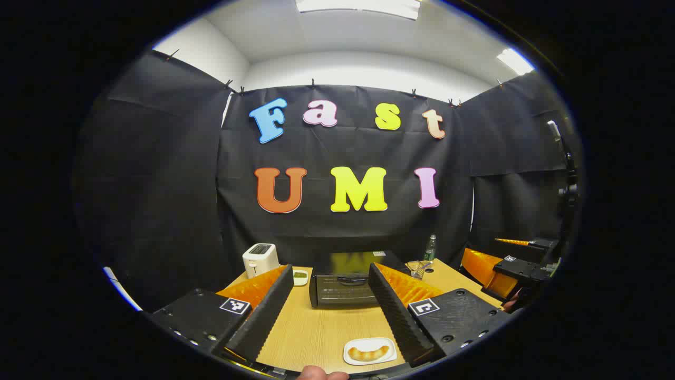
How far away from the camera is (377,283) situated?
0.379 feet

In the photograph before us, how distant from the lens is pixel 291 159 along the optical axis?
93.0 centimetres

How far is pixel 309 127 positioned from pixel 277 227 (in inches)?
27.32

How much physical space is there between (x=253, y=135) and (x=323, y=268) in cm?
91.6

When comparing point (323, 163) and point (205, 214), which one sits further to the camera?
point (323, 163)

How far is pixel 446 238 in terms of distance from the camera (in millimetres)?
923

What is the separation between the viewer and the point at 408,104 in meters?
0.981

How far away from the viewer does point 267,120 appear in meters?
0.900

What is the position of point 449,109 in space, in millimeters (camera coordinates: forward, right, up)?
(970, 913, 782)

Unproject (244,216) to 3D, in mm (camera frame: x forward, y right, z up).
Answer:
(837, -510, -140)

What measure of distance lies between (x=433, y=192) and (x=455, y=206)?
0.709 ft

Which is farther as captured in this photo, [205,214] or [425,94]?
[425,94]

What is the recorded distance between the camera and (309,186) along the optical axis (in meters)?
0.935

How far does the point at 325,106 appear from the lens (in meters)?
0.948

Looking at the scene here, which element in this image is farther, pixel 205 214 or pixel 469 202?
pixel 469 202

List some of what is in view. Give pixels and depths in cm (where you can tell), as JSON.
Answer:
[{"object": "white rectangular plate", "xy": [370, 351]}, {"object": "white toaster", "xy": [260, 259], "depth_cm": 58.1}, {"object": "small black electric oven", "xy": [342, 290], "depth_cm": 45.2}, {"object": "green label", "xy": [429, 257], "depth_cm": 69.7}, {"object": "light wooden bench", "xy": [321, 332]}]

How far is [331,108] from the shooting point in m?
0.950

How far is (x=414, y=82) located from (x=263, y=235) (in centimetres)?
169.0
